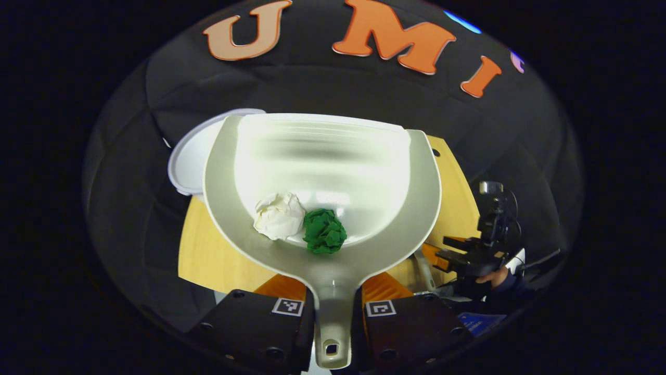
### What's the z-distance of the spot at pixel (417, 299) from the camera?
60 millimetres.

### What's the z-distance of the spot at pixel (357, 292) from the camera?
83 millimetres.

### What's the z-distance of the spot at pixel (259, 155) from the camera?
135 millimetres.

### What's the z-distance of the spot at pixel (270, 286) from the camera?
84 millimetres.

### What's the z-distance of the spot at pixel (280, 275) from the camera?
98 millimetres.

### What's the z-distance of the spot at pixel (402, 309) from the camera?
55 millimetres.

